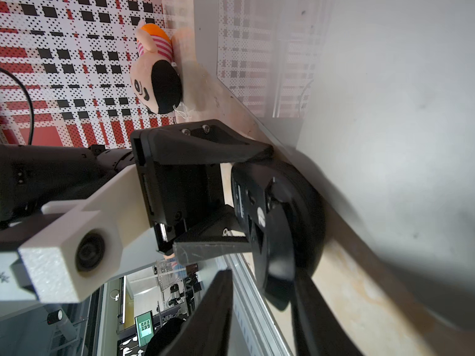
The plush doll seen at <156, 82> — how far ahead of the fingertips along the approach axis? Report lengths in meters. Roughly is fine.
I'd say 0.37m.
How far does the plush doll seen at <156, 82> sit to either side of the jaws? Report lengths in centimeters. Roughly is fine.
21cm to the left or so.
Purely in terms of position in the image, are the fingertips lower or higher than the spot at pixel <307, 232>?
The fingertips are lower in the image.
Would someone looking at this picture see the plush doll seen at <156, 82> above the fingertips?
Yes.
